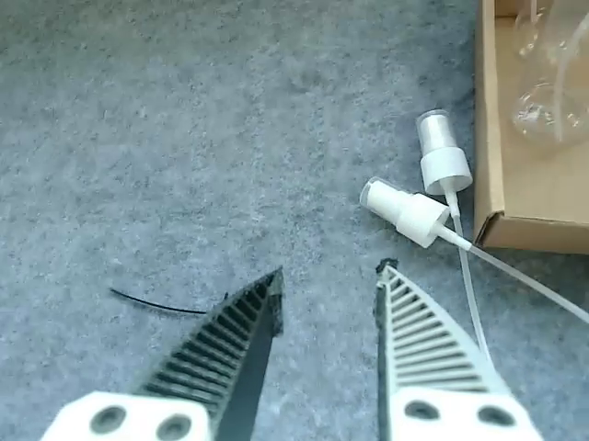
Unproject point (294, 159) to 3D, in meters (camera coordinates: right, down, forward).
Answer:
(0.000, -0.036, 0.251)

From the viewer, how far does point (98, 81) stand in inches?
12.42

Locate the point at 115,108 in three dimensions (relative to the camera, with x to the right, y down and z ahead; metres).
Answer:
(-0.128, -0.080, 0.301)

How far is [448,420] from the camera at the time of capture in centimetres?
7.2

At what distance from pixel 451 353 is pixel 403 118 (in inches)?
7.03

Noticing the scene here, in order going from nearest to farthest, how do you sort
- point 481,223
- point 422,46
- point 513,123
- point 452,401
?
1. point 452,401
2. point 481,223
3. point 513,123
4. point 422,46

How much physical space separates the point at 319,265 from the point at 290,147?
0.078 m

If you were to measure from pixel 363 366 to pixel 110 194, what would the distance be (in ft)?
0.626

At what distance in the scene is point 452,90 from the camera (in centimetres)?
24.3

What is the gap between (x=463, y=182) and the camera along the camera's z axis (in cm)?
20.7

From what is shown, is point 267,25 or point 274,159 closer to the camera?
point 274,159

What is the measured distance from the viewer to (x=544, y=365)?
184 mm

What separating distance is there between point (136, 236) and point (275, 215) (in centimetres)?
8.9

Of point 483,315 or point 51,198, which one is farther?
point 51,198

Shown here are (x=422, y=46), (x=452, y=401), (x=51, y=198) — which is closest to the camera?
(x=452, y=401)

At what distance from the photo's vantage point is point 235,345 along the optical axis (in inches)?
3.96

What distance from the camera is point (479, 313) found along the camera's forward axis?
197mm

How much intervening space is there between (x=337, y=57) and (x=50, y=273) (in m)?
0.229

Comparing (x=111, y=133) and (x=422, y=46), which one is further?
(x=111, y=133)

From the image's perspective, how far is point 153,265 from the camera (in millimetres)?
247

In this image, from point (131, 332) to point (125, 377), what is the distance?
0.078 feet

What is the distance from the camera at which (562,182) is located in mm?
208

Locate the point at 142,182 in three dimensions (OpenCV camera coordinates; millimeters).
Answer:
(-98, -24, 271)
